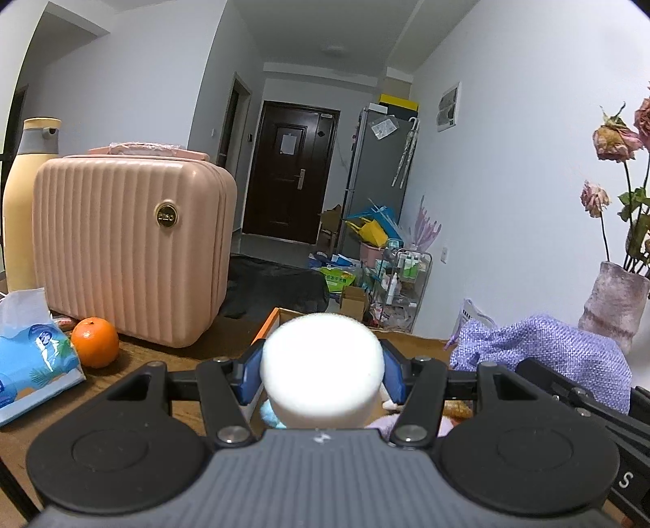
1. Calculate the distance from the white foam cylinder at pixel <322, 366> to the surface at <453, 312>. In centimetres, please. A rough figure will do.
153 centimetres.
2. Please tell me the depth of the white foam cylinder at pixel <322, 366> as seen from the camera. In centimetres, please. A rough figure will do.
12 centimetres.
3. Would you say the pink ribbed case at pixel <130, 248> or the surface at <325, 31> is farther from the camera?
The surface at <325, 31>.
4. What's the distance between the surface at <272, 177> and the pink ribbed case at pixel <130, 248>, in centimetres? A rough figure will do.
440 centimetres.
5. Which is the more distant of the surface at <161, 384> and the surface at <453, 312>?
The surface at <453, 312>.
6. I'm trying to figure out if the surface at <272, 177> or the surface at <395, 126> is closer to the camera. Which?
The surface at <395, 126>.
